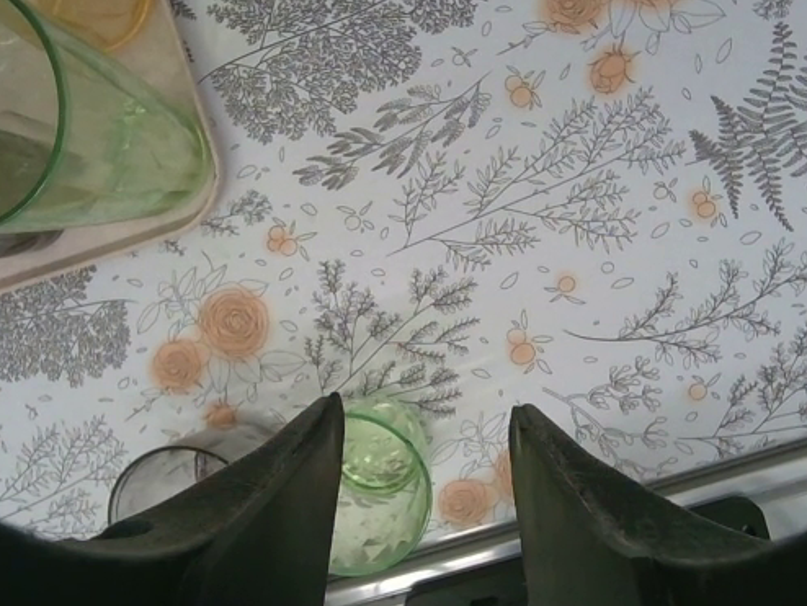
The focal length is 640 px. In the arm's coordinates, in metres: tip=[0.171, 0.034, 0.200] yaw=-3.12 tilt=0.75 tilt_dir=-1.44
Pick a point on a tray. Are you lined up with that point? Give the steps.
Tray: at (156, 54)
Going straight down, the gripper lands at: (466, 324)
Offset right in the picture ≈ -0.162 m
Offset up in the picture ≈ 0.139 m
Picture right, in the arm's axes = (cos(yaw), sin(yaw)) = (cos(-3.12), sin(-3.12)) = (-1.000, -0.022)
Picture up, in the arm's axes = (-sin(yaw), cos(yaw)) = (0.022, -1.000)
Move = offset right × picture right + offset up × picture up = -0.162 × (-1.000, -0.022) + 0.139 × (0.022, -1.000) = (0.165, -0.135) m
New position = tip + move = (0.171, 0.034) + (0.165, -0.135) = (0.336, -0.101) m
Distance to move = √(0.165² + (-0.135)²) = 0.213 m
Lined up (within 0.02 m)? 0.213 ≥ 0.02, so no
